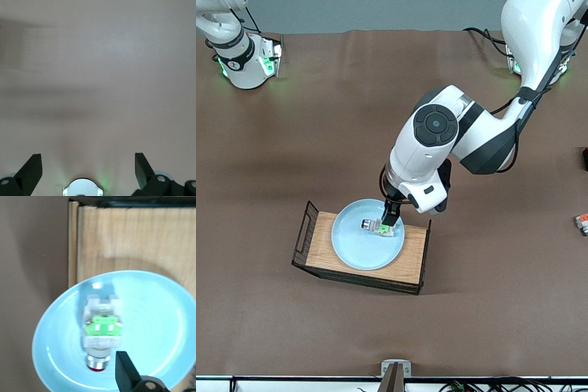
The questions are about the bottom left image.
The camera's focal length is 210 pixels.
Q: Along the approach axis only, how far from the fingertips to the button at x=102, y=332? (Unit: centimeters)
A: Approximately 4 cm.
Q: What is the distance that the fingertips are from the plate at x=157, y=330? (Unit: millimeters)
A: Around 135 mm to the plate at x=157, y=330.
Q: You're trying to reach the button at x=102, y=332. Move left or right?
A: Right, no doubt.
